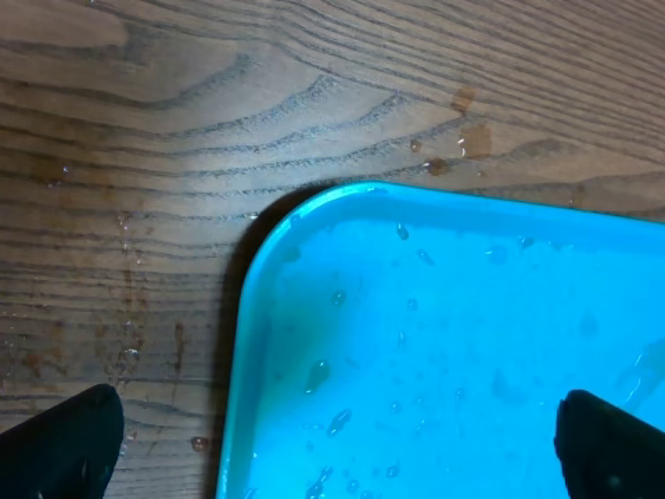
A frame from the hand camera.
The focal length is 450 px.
**Question:** Has the point at x=305, y=167 got more than 20 centimeters of space between it and the camera? Reply YES or NO.
**Answer:** NO

**Question:** Estimate the camera's range to the point at x=104, y=286. [centimeters]
**Answer:** From where the picture was taken, the point at x=104, y=286 is about 15.6 centimeters away.

**Question:** What depth would a depth sensor at the camera report for the point at x=3, y=147 in centimeters?
**Answer:** The scene depth at the point at x=3, y=147 is 14.1 centimeters.

**Question:** I'd like the distance from the camera to the point at x=527, y=323. [centimeters]
**Answer:** The range from the camera to the point at x=527, y=323 is 21.4 centimeters.

**Question:** How far are the point at x=27, y=359 and the point at x=119, y=157 from each other in centimeters?
**Answer:** The vector from the point at x=27, y=359 to the point at x=119, y=157 has a length of 7.5 centimeters.

